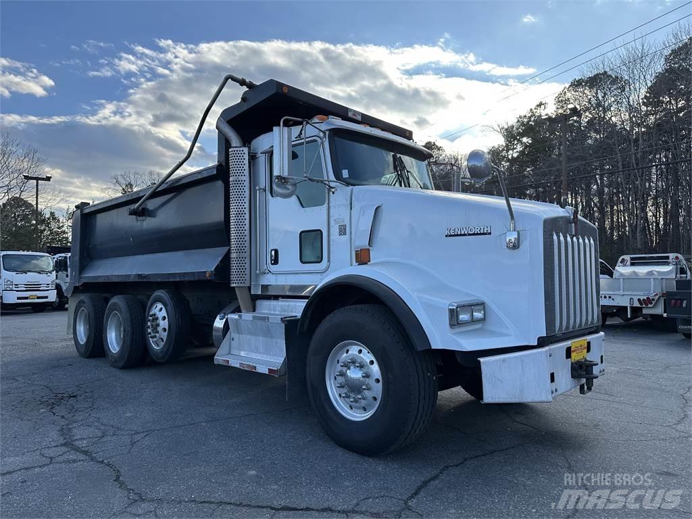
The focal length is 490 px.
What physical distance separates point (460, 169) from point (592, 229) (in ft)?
4.34

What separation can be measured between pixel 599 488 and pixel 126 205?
23.0ft

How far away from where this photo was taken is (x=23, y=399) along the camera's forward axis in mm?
5656

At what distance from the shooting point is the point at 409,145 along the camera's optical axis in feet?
17.3

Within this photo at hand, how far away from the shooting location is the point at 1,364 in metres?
7.82

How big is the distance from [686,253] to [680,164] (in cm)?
519

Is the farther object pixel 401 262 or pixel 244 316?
pixel 244 316

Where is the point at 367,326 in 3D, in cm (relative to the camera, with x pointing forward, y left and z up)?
(364, -16, -50)

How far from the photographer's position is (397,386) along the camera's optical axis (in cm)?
341

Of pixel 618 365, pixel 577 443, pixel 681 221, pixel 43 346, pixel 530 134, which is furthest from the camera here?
pixel 530 134

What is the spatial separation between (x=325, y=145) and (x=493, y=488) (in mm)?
3117

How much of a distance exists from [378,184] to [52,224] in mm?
43926

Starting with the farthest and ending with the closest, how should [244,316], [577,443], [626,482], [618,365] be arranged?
1. [618,365]
2. [244,316]
3. [577,443]
4. [626,482]

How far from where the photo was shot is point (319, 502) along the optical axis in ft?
9.78

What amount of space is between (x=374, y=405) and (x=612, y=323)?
12.7 meters

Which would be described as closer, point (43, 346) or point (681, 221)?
point (43, 346)

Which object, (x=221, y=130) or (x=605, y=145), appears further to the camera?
(x=605, y=145)

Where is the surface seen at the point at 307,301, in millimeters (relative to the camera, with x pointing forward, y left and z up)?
(4523, 359, -384)

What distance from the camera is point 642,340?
1010cm

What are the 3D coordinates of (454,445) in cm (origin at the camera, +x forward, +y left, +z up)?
(393, -87, -149)

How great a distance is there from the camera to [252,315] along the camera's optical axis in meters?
5.00

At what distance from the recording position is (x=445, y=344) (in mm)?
3281

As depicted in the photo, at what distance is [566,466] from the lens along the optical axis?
136 inches
